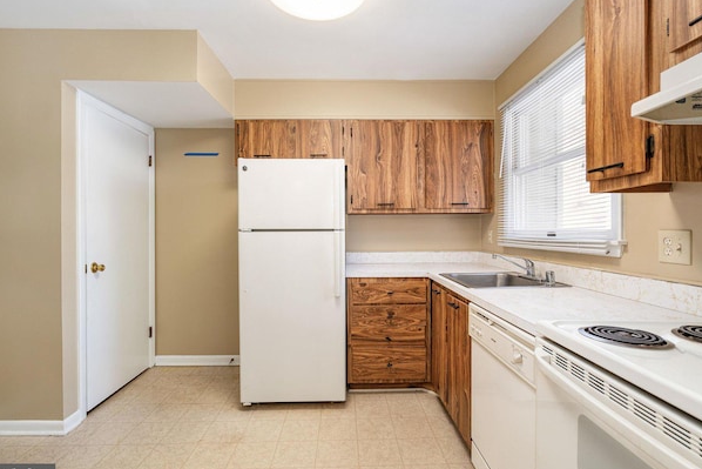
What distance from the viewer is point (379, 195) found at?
2.75m

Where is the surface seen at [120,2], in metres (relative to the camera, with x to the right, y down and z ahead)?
(-1.30, -1.30, 1.83)

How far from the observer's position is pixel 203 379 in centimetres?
271

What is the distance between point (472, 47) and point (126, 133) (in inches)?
109

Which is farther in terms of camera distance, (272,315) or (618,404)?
(272,315)

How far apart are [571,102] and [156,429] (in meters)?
3.20

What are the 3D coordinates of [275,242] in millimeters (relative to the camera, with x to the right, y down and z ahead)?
(-519, 58, 2204)

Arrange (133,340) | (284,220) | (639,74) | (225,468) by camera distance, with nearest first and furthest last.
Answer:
(639,74)
(225,468)
(284,220)
(133,340)

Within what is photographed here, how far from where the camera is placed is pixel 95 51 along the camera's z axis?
2056mm

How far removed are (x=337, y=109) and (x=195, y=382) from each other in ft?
8.45

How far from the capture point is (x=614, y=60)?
46.5 inches

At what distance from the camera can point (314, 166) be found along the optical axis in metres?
2.21

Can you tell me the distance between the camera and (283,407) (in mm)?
2267

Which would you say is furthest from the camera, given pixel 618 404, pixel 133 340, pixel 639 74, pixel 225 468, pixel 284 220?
pixel 133 340

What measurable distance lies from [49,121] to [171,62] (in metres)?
0.84

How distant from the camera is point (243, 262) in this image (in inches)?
86.7

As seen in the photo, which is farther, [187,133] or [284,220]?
[187,133]

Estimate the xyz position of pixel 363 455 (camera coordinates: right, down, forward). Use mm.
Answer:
(68, 1225, 1770)

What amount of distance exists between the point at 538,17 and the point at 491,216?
1.47 metres

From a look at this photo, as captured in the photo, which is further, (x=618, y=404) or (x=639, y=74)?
(x=639, y=74)

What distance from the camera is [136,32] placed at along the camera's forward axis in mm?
2085

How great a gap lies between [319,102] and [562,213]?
2029mm

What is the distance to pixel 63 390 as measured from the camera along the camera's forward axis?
2.01 meters
